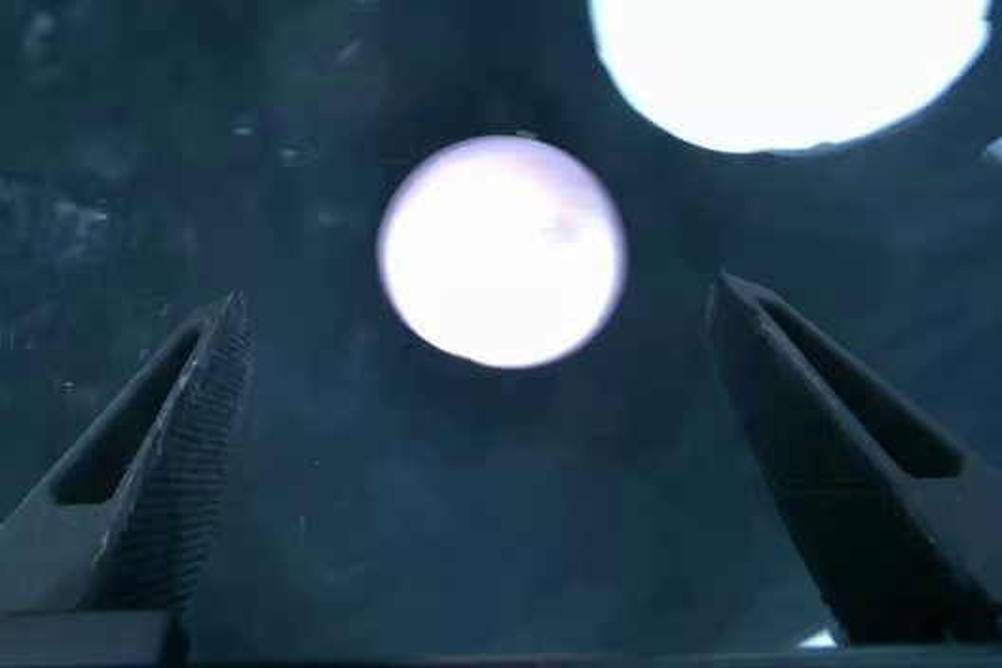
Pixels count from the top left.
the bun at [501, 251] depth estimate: 16.8 centimeters
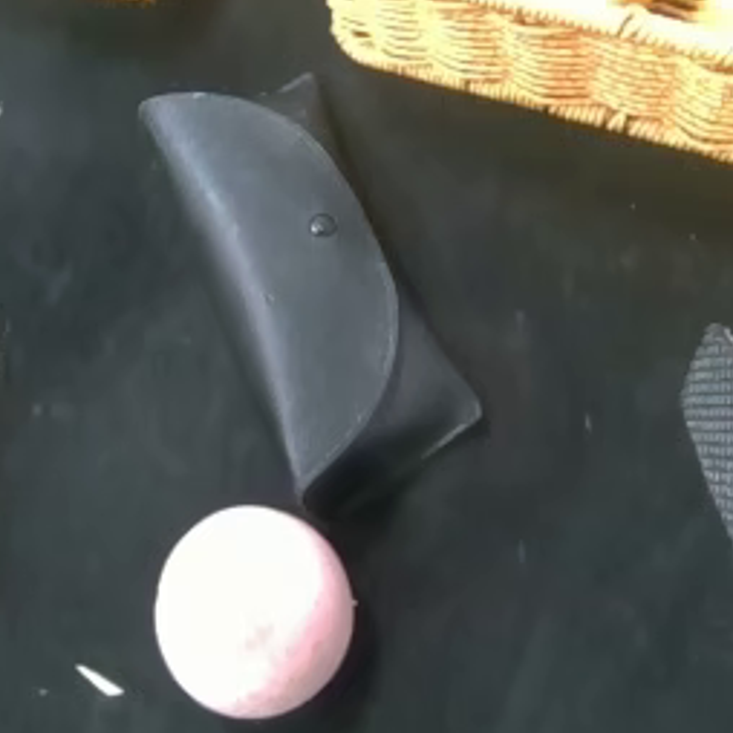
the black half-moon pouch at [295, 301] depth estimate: 32.9 centimeters
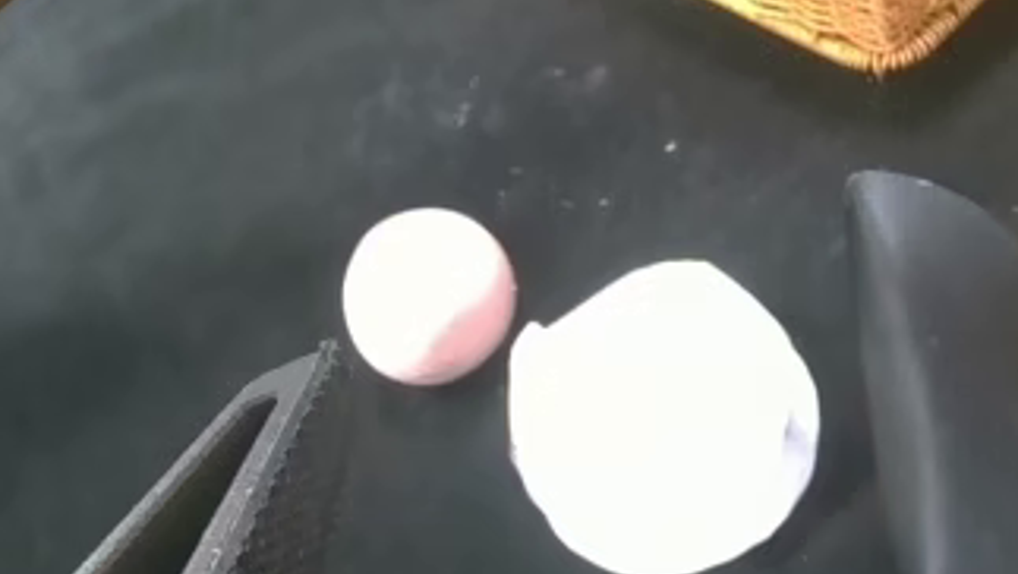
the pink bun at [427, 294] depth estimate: 38.4 centimeters
